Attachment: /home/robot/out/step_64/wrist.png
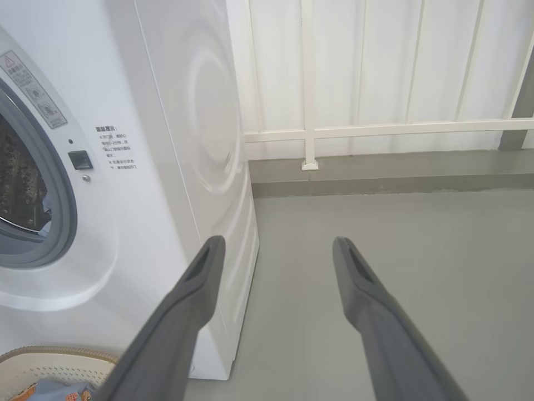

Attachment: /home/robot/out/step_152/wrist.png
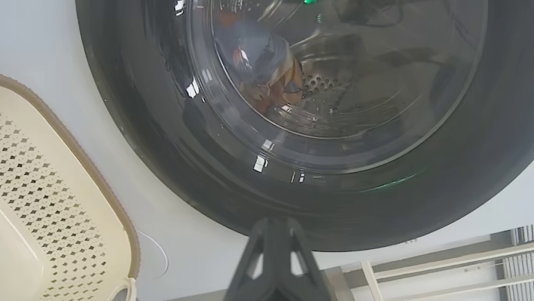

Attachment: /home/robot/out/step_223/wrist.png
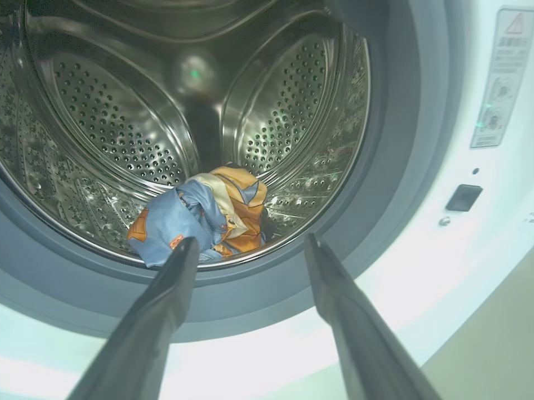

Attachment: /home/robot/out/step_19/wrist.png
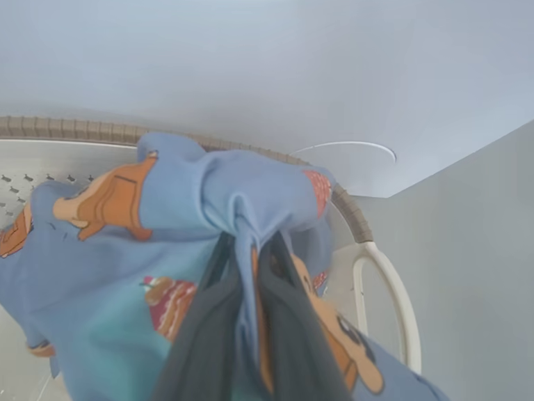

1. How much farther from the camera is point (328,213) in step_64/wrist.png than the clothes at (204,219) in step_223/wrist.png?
28.9 in
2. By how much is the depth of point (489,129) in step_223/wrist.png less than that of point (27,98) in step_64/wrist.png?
4.5 in
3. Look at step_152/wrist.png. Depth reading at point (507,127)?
14.1 in
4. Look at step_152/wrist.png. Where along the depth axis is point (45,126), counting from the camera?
17.8 in
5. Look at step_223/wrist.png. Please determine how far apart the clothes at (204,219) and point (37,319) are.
6.6 in
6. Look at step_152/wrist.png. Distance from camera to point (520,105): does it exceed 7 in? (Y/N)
Y
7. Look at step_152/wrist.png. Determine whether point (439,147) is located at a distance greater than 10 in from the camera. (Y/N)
Y
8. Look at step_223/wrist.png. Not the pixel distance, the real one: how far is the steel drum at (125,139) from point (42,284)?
14.0 in
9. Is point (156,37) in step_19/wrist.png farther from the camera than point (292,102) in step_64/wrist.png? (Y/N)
N
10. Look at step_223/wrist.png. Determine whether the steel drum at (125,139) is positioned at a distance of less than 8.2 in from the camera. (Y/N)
N
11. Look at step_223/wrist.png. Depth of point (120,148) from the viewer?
19.4 in
